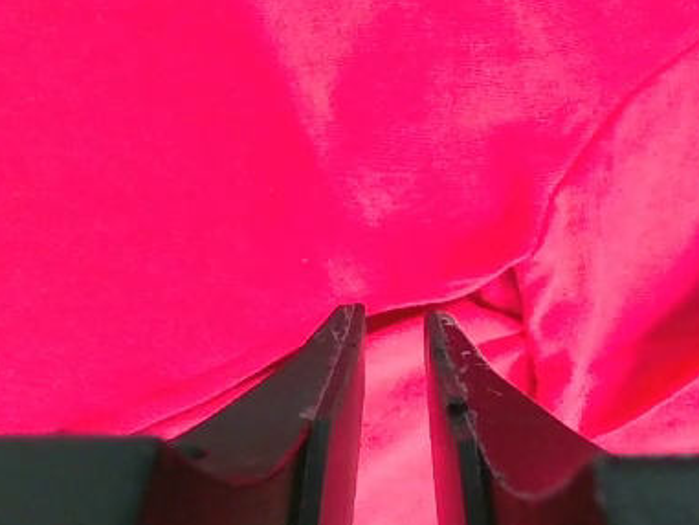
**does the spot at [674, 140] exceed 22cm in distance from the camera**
Nope

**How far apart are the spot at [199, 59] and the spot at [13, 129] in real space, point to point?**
approx 3.8cm

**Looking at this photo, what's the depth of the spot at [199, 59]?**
14.4cm, roughly.

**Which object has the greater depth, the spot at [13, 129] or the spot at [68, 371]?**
Farther: the spot at [68, 371]

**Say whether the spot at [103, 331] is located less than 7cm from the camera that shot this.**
Nope

